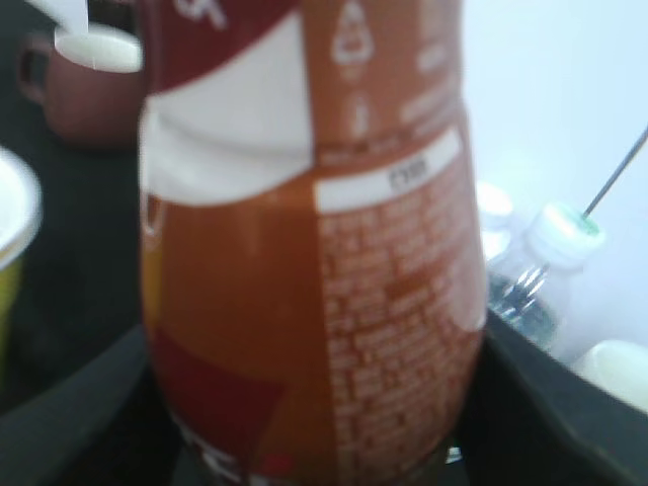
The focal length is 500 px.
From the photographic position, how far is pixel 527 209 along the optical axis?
491 mm

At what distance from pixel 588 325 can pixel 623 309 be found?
36mm

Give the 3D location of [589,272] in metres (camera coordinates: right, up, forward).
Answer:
(0.256, -0.047, 0.487)

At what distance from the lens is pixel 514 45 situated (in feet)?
1.460

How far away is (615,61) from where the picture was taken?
0.408m

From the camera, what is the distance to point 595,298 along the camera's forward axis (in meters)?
0.491

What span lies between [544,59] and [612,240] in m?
0.178

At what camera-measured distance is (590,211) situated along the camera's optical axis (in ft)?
1.519

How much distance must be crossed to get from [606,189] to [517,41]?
6.09 inches

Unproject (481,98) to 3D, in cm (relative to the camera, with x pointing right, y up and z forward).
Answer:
(15.0, 12.1, 48.1)

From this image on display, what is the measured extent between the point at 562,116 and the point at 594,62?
0.166 feet

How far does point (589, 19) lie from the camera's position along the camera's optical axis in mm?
407

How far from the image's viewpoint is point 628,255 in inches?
18.13

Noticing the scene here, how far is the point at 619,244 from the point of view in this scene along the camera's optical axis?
1.515ft

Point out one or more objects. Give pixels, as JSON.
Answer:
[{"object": "bottle", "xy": [335, 263]}]
